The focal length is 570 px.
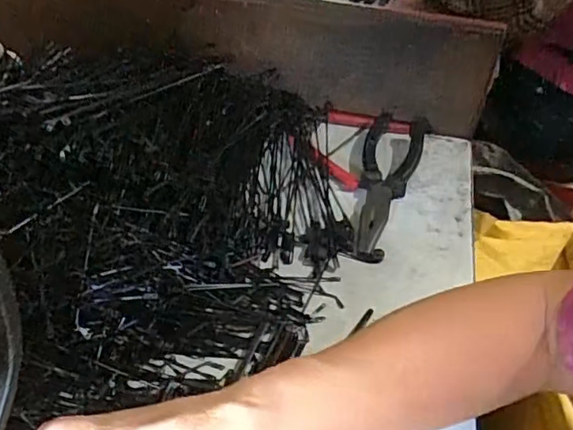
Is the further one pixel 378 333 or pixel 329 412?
pixel 378 333

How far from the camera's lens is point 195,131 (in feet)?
1.649

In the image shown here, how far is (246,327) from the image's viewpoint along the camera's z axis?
39.0 centimetres

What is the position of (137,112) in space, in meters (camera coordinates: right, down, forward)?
(-0.122, -0.084, 0.471)

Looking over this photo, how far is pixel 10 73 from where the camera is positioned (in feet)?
1.741

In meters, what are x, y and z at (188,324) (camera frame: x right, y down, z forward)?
(-0.065, 0.073, 0.382)

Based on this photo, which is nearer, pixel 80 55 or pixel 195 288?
pixel 195 288

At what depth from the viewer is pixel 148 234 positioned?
1.293 ft

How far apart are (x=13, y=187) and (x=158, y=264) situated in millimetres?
118

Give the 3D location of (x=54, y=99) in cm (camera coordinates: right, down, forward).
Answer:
(-19.0, -9.4, 46.7)

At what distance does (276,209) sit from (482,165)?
427 millimetres

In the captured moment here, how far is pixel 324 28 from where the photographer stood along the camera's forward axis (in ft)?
1.753

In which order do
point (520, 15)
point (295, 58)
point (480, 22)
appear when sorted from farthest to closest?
point (520, 15) → point (295, 58) → point (480, 22)

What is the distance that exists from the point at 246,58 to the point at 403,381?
0.391 m

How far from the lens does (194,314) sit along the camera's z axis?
0.386 metres

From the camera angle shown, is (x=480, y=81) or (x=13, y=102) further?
(x=480, y=81)

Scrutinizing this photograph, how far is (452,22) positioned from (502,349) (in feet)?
1.058

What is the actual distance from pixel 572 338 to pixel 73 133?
0.365 meters

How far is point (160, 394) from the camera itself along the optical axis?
345mm

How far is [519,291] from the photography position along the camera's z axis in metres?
0.327

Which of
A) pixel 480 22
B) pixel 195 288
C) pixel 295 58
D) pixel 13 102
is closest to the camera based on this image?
pixel 195 288

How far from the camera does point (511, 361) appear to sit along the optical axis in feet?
0.998

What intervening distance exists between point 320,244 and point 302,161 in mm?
106
